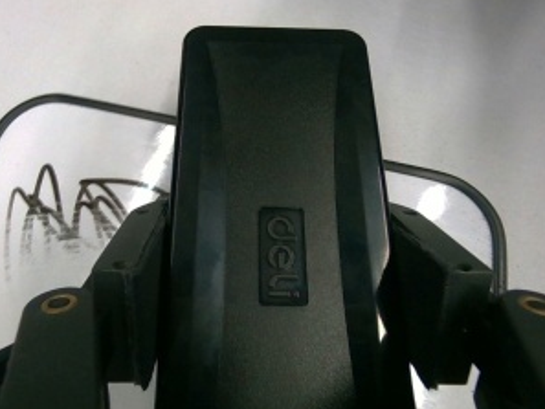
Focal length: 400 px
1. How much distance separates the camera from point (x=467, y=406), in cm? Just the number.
10
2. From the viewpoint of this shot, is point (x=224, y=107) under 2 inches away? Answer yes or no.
no
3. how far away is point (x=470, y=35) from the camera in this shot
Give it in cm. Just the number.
15
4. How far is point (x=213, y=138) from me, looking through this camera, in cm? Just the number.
8
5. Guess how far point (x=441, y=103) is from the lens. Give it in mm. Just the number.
142
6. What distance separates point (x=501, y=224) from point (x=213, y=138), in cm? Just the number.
9
